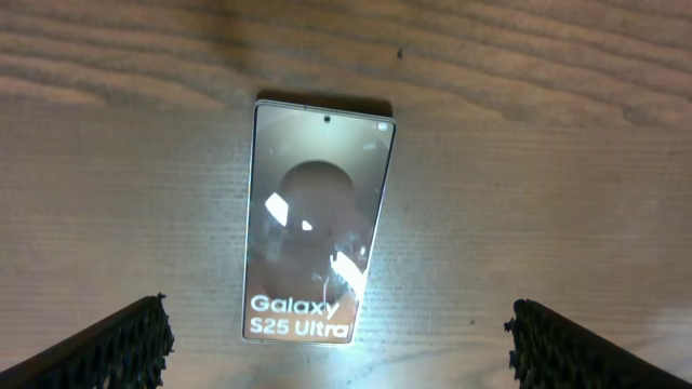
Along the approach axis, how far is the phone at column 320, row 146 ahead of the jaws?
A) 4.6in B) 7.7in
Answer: A)
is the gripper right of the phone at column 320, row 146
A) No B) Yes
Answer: B)
